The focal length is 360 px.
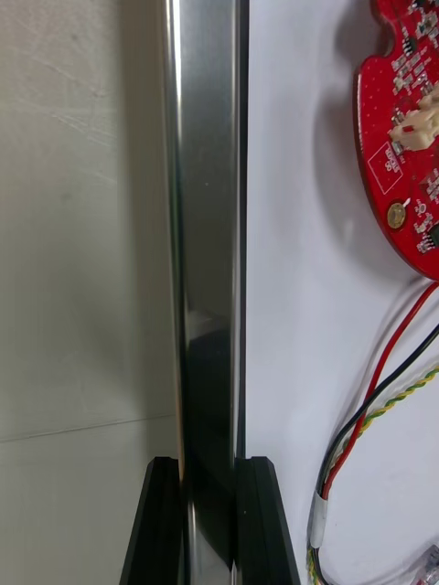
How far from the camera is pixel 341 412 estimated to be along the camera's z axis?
0.471 ft

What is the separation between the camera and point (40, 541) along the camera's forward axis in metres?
0.13

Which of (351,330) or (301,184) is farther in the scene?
(351,330)

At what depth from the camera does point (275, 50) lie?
0.312ft

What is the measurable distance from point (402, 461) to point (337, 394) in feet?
0.19

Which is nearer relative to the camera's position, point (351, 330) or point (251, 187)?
point (251, 187)

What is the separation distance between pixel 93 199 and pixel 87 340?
42mm

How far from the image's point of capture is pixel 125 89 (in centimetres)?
9.0

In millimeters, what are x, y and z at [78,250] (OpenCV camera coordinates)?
(-37, -11, 100)

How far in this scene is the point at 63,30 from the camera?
0.273 feet

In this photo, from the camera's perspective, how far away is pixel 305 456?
14.7cm

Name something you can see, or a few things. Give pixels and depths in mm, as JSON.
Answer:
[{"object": "tabletop", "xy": [288, 274], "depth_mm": 118}, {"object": "red circuit board", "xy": [408, 137], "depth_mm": 102}]

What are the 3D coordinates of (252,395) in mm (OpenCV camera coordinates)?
(15, 37, 130)

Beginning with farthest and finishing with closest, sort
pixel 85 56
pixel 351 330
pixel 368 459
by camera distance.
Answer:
pixel 368 459 → pixel 351 330 → pixel 85 56

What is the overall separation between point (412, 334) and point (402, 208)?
2.16 inches

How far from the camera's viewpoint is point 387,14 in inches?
3.67

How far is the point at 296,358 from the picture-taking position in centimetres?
12.9

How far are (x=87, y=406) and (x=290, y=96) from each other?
0.11m
